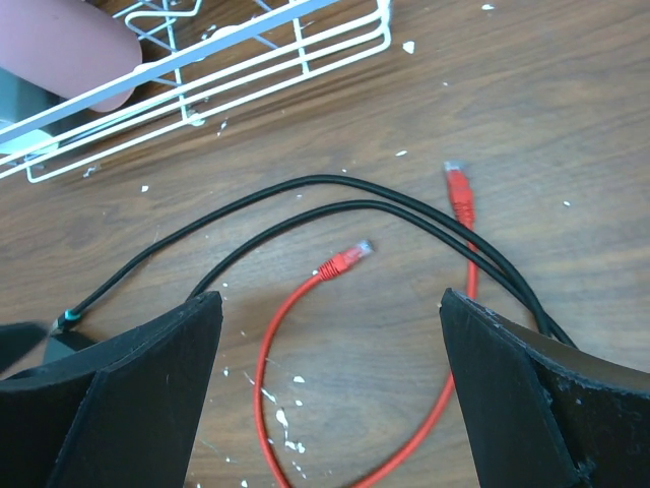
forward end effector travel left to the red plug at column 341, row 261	9.8 centimeters
